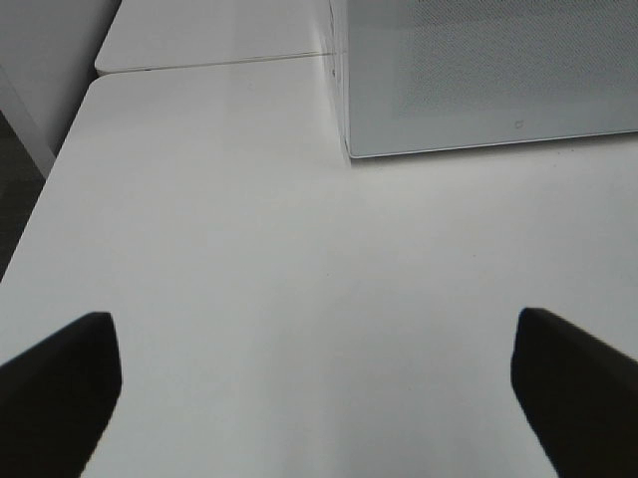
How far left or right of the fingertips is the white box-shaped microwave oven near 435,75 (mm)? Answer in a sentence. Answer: To line the gripper up with the white box-shaped microwave oven near 435,75, it needs to move 110mm right.
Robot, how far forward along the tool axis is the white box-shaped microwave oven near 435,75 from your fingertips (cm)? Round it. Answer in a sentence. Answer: Counting only the direction the gripper points, the white box-shaped microwave oven near 435,75 is ahead of the jaw tips by 35cm.
